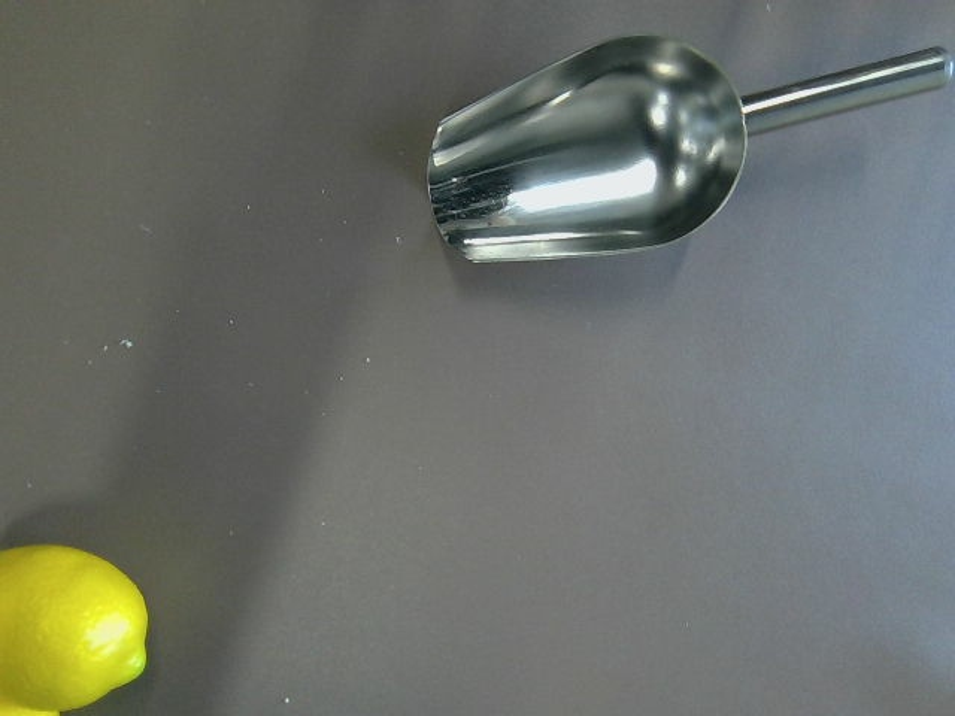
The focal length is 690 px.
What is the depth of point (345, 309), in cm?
34.9
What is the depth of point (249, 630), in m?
0.354
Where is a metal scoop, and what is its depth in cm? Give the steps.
Position in the image: (612, 149)
Opposite edges: (653, 38), (720, 207)
Span in pixels = sqrt((720 - 653)**2 + (207 - 38)**2) = 182 px
Real span ~ 8.3 cm
Depth = focal length * real span / span in pixels = 690 * 8.3 / 182 = 31.5 cm
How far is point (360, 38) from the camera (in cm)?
34.4
